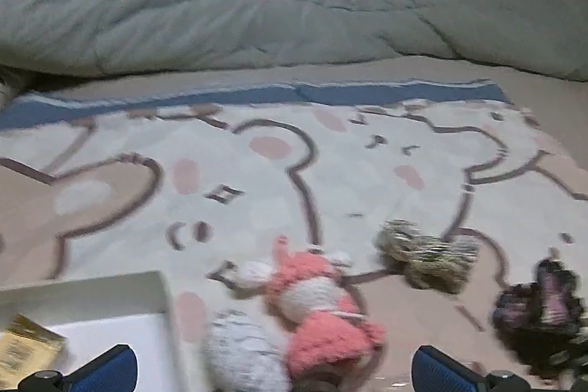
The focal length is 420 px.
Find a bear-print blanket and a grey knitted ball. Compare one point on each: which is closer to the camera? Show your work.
Bear-print blanket: pixel (331, 180), depth: about 45.1 cm
Grey knitted ball: pixel (245, 361), depth: about 25.5 cm
Comparison: 25.5 < 45.1
Closer: grey knitted ball
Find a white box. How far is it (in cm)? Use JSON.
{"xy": [8, 291], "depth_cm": 27.3}
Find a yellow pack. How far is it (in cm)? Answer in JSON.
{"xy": [19, 350], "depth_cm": 26.0}
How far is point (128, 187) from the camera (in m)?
0.42
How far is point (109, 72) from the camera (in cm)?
59.5
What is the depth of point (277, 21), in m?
0.64
